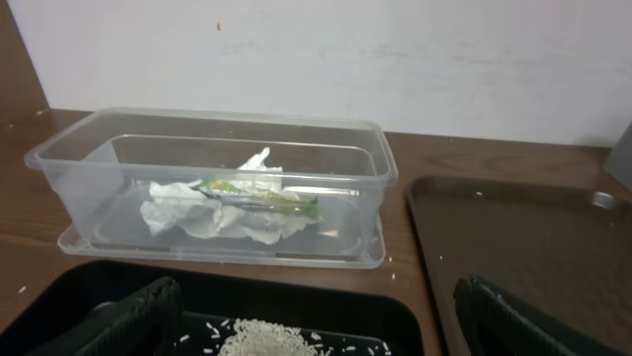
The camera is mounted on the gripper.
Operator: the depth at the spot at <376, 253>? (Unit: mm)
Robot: The spot at <376, 253> sits about 332 mm away.
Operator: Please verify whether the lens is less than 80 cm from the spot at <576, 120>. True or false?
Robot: True
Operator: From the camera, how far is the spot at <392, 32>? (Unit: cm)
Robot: It's about 52.7 cm away.
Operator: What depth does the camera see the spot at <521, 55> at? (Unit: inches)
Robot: 21.0 in from the camera.
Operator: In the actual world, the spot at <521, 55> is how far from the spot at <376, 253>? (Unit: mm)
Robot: approx 448 mm
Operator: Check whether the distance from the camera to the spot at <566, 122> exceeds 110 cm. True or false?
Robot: False
